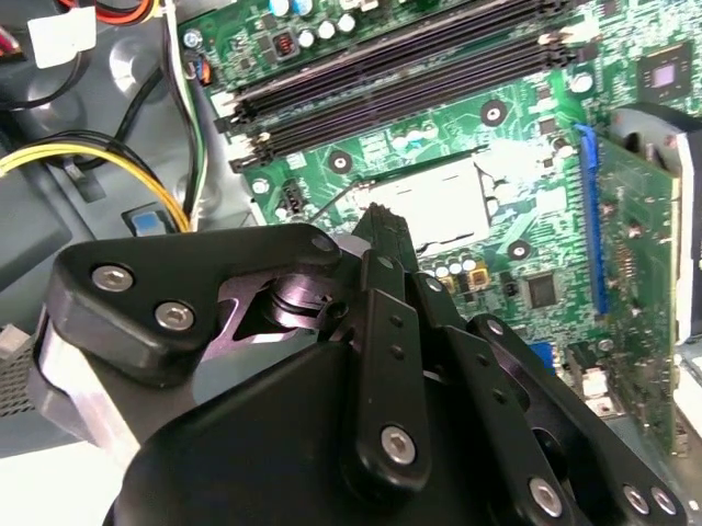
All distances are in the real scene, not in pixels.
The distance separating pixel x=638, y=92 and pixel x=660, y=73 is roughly 1.0 cm.
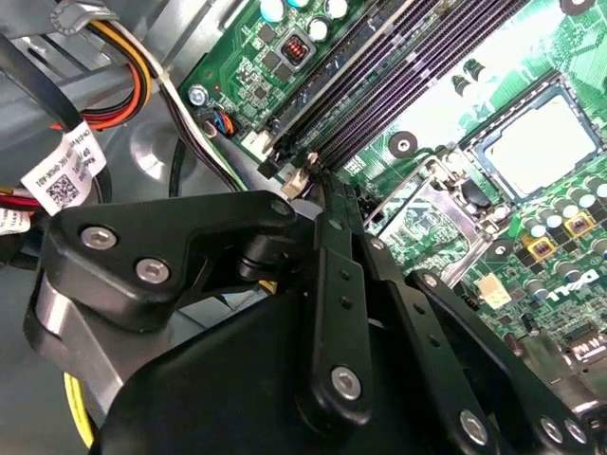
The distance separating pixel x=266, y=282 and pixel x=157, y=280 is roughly 5.3 cm.
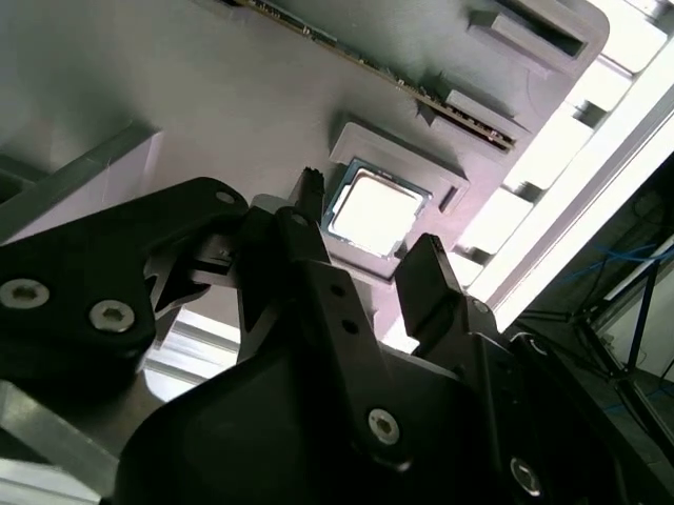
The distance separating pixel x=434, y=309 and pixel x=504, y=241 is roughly 9.6 cm.
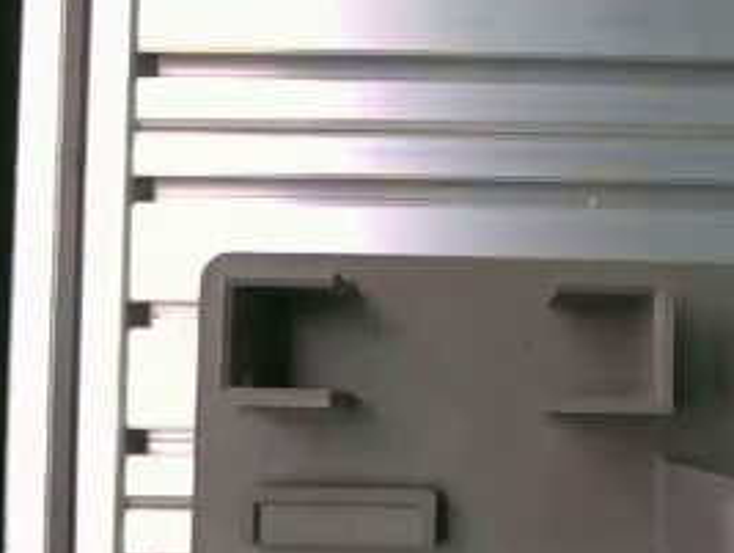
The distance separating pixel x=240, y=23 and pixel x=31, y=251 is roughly 9.8 cm.
